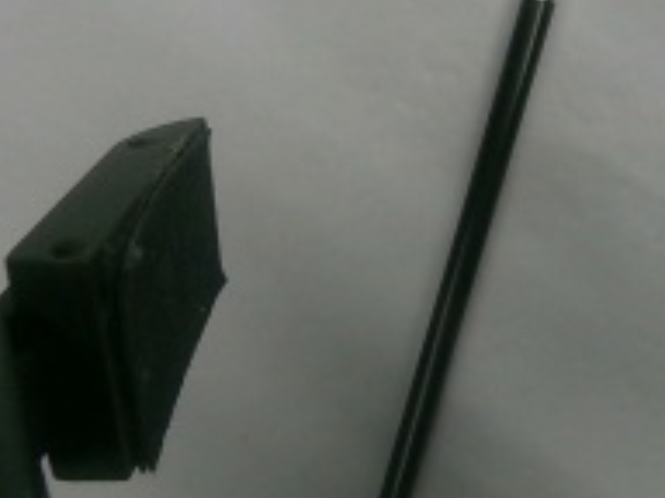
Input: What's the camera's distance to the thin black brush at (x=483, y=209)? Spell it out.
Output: One hundred thirty-three millimetres
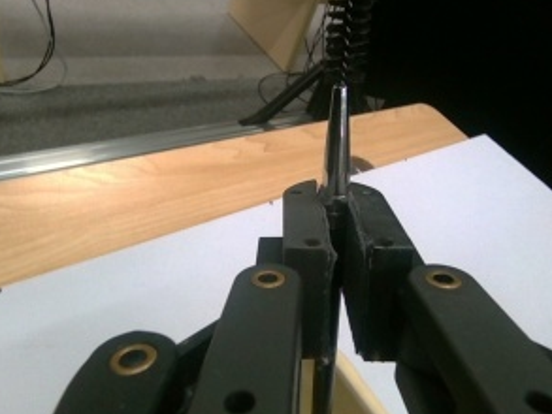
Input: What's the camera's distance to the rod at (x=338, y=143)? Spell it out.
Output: One hundred eight millimetres
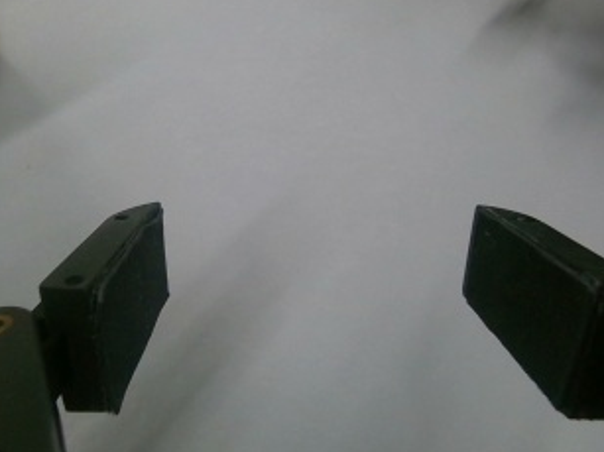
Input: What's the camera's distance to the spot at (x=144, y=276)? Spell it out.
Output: Eighty-six millimetres
